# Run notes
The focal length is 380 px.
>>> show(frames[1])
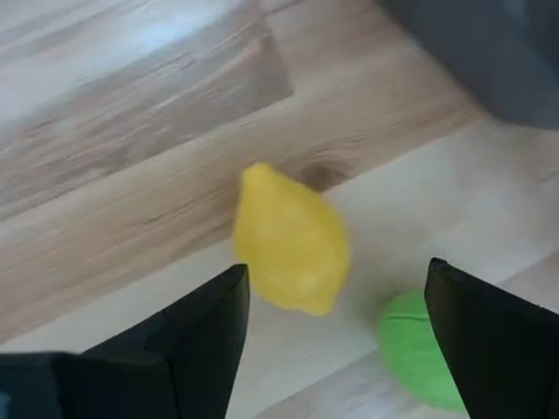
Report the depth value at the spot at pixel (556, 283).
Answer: 20.4 centimetres
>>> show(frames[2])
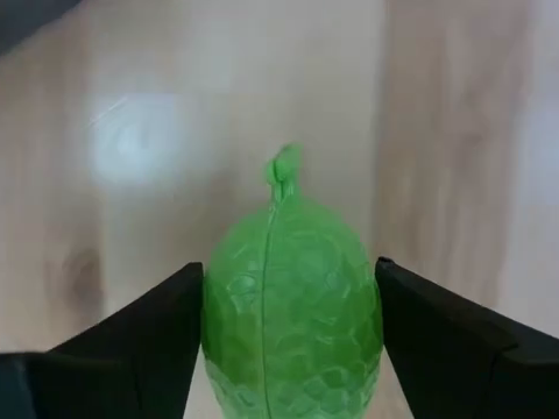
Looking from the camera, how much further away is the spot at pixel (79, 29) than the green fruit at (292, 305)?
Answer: 2.5 centimetres
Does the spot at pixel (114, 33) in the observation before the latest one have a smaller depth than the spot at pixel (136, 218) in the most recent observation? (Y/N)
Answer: N
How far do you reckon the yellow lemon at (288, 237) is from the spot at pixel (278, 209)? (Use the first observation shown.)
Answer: 1.1 centimetres
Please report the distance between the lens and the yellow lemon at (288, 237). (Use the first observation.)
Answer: 13.2 centimetres
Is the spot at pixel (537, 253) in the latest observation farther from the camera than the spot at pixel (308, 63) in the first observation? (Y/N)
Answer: N
